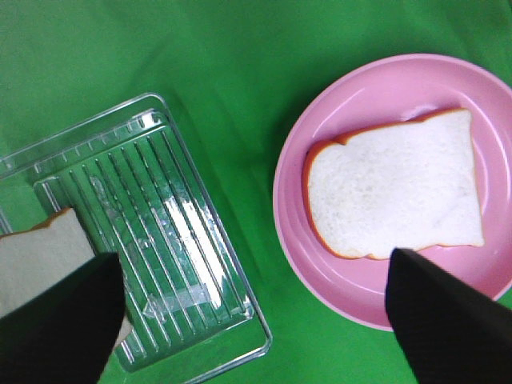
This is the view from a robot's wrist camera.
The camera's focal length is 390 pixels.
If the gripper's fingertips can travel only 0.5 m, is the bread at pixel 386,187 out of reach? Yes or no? no
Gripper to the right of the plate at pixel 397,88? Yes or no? no
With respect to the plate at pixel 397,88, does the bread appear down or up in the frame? down
